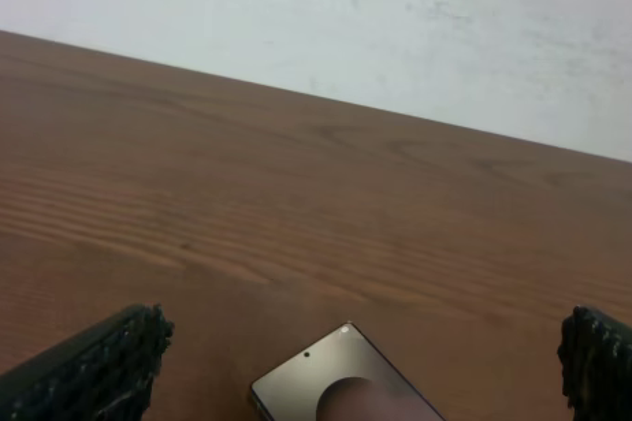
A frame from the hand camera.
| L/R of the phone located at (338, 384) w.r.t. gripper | left |
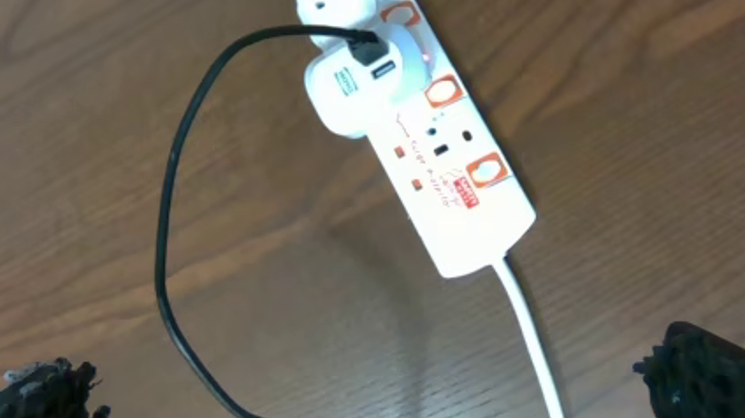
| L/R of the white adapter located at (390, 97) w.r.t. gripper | right |
